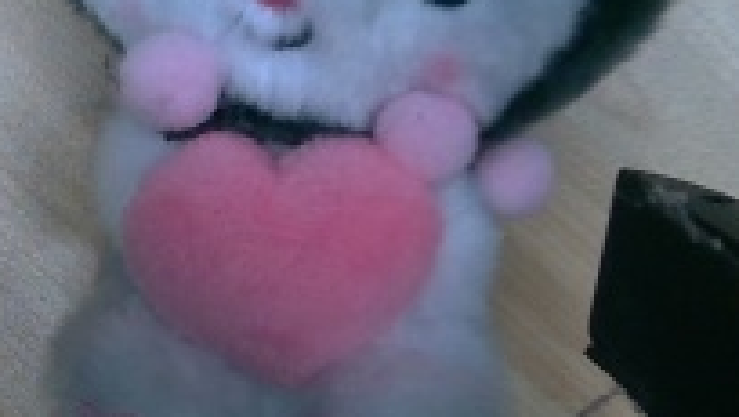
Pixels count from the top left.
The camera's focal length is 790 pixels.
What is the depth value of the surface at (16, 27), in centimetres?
11.5 centimetres from the camera.

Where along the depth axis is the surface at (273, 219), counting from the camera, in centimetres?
7.6 centimetres from the camera.

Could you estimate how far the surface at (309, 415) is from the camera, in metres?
Somewhere near 0.079 metres.

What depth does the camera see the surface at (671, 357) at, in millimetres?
Roughly 89 millimetres from the viewpoint.

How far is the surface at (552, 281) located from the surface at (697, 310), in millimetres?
Approximately 48 millimetres.

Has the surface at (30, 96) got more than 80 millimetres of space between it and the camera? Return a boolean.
true

